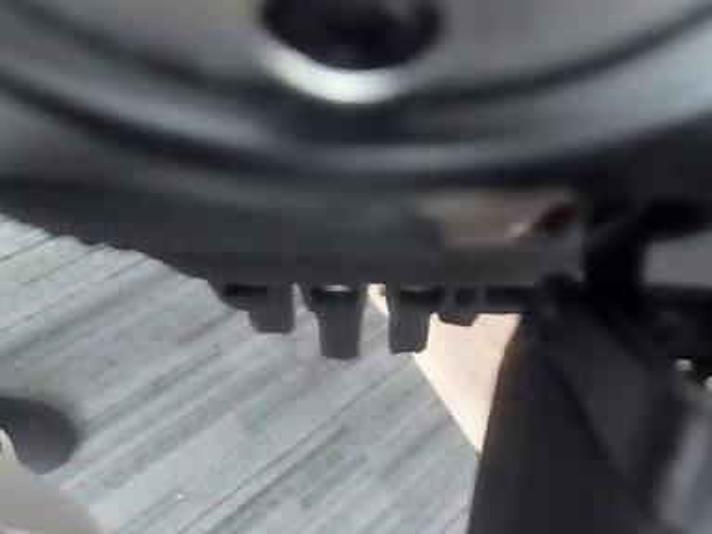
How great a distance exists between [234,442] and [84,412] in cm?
14.9

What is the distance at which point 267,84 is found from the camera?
0.05 meters

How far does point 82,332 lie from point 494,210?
23.64 inches

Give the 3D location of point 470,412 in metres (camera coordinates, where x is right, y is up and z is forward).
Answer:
(0.141, -0.181, 0.660)

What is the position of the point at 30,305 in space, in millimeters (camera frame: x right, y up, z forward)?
(-324, -41, 568)

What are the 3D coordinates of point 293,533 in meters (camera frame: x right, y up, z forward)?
(-0.068, -0.289, 0.572)

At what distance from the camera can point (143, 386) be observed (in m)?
0.57

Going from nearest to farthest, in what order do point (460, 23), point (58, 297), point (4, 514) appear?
point (460, 23), point (4, 514), point (58, 297)

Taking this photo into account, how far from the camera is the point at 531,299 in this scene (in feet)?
0.22

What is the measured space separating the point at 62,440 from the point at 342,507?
29.4 cm

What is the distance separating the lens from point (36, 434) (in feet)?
1.74

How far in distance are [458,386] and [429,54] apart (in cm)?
64.4

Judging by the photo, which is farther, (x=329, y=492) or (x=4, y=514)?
(x=329, y=492)

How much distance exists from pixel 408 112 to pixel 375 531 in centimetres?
63.3

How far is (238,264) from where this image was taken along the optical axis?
7.0 cm

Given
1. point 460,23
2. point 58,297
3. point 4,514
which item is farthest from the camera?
point 58,297

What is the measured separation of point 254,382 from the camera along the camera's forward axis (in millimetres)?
611

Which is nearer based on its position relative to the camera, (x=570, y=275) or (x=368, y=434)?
(x=570, y=275)

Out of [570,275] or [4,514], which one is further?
[4,514]

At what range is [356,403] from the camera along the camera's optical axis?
0.64 metres

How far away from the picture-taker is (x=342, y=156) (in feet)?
0.17

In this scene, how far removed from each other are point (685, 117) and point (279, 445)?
1.966 feet

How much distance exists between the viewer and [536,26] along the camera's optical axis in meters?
0.05
